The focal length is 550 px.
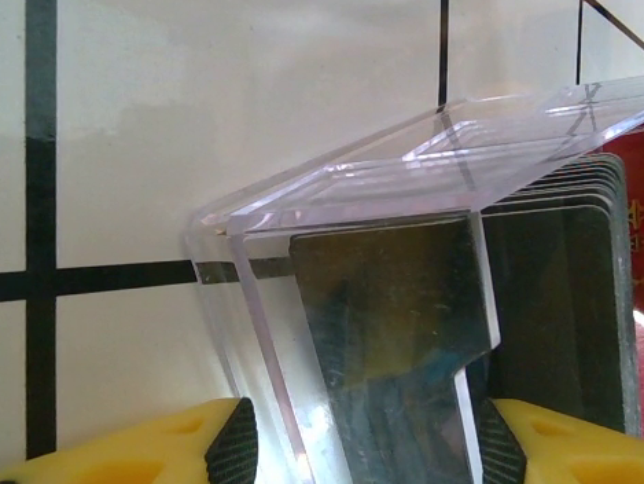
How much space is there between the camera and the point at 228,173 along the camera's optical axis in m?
0.099

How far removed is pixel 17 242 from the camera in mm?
76

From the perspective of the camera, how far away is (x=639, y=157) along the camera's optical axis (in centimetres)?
10.0

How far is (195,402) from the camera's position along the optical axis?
0.098m

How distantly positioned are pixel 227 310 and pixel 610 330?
0.064 metres

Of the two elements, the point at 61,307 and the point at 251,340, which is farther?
the point at 251,340

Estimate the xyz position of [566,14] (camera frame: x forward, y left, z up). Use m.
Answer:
(0.201, -0.095, 0.088)

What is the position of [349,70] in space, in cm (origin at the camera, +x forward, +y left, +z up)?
(11.9, -0.6, 3.8)

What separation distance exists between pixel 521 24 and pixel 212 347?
147 millimetres

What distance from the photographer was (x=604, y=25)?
231 mm

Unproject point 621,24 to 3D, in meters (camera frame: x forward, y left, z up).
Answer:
(0.248, -0.144, 0.105)

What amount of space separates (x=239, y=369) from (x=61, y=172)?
0.047 m

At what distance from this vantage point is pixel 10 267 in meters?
0.076

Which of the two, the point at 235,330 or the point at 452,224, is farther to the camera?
the point at 235,330

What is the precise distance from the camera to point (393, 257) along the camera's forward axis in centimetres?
8.1

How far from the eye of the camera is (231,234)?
9.9 centimetres

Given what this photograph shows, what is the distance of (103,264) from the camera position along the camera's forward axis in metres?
0.085

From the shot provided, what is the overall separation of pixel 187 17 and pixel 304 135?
32 mm

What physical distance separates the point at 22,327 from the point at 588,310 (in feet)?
0.265

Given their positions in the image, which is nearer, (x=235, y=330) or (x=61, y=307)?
(x=61, y=307)

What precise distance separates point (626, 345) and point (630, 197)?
3.6 centimetres
